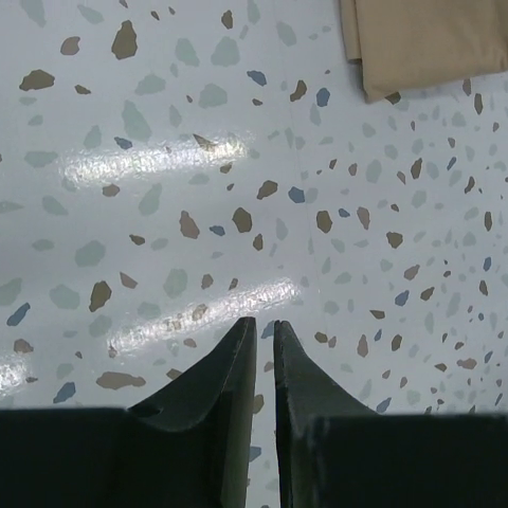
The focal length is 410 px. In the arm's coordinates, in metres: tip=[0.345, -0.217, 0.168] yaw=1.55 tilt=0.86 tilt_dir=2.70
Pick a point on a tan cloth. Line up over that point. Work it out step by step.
Tan cloth: pixel (413, 42)
Where the gripper would land: (176, 277)
Gap right in the image ≈ 0.189 m
Gap up in the image ≈ 0.186 m
Image right, in the arm's axes = (cos(yaw), sin(yaw)) = (cos(1.55), sin(1.55)) = (0.021, 1.000)
Image up, in the arm's axes = (-sin(yaw), cos(yaw)) = (-1.000, 0.021)
Move = gap right · image right + gap up · image up = 0.189 · (0.021, 1.000) + 0.186 · (-1.000, 0.021) = (-0.182, 0.193) m
Goal = tip + move = (0.345, -0.217) + (-0.182, 0.193) = (0.163, -0.024) m
Length of the move = √((-0.182)² + 0.193²) = 0.265 m
Lined up before the move (within 0.02 m)? 0.265 ≥ 0.02, so no
